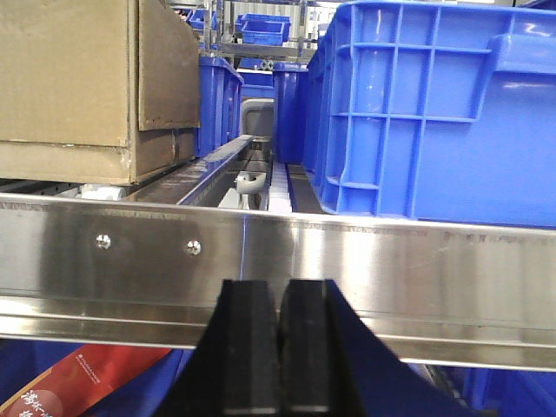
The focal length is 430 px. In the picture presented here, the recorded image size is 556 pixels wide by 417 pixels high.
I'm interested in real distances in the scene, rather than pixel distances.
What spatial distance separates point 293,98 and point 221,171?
0.390 meters

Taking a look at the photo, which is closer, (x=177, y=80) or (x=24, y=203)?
(x=24, y=203)

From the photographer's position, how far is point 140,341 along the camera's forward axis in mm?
281

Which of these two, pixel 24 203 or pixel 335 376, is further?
pixel 24 203

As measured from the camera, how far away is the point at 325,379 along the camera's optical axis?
0.081 meters

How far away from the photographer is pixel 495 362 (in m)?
0.287

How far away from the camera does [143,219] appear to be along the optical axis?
0.268 m

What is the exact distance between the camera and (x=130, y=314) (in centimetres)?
27.7

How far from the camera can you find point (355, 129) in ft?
1.051

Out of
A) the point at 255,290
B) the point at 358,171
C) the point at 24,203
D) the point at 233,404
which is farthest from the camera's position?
the point at 358,171

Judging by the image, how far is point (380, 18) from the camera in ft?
0.989

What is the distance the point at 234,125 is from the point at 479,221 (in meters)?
0.641

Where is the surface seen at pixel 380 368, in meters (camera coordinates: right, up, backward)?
(0.018, -0.031, -0.076)

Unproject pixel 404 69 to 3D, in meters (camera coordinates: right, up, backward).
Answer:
(0.090, 0.089, -0.308)

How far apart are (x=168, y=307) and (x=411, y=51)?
0.785 feet

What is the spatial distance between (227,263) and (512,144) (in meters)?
0.223

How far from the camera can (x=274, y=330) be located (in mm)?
93
